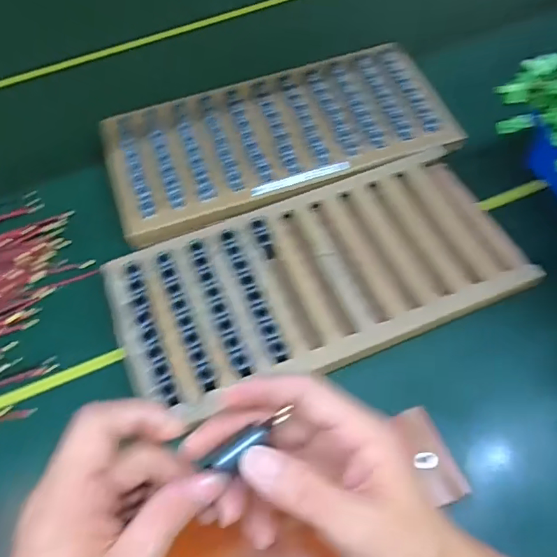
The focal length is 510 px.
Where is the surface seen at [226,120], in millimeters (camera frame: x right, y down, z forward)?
(-58, -176, 566)

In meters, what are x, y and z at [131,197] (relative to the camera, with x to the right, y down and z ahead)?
(-0.150, -0.083, 0.519)

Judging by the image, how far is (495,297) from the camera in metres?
0.45

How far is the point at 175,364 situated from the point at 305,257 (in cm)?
15.3

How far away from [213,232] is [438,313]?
0.725 feet

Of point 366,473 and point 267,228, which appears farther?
point 267,228

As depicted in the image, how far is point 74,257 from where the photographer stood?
51.7cm

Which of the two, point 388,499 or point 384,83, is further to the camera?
point 384,83

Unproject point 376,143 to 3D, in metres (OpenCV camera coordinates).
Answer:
(0.104, -0.144, 0.541)

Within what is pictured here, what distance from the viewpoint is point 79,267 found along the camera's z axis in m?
0.51

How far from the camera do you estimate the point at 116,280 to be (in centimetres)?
46.8

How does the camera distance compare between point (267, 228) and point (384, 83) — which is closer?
point (267, 228)

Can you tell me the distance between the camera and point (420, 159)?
1.756 ft

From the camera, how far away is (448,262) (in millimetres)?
471

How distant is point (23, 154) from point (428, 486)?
61.7 centimetres

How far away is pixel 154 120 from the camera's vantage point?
57.3cm

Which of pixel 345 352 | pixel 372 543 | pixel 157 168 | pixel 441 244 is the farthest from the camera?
pixel 157 168

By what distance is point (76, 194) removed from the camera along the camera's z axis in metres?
0.56

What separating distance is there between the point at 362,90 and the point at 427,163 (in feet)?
0.39

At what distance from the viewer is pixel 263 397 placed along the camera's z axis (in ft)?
0.87

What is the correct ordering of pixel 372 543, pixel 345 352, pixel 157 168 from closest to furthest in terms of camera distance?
pixel 372 543 → pixel 345 352 → pixel 157 168

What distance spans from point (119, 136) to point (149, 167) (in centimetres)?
6.2

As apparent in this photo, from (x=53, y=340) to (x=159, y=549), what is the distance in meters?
0.28
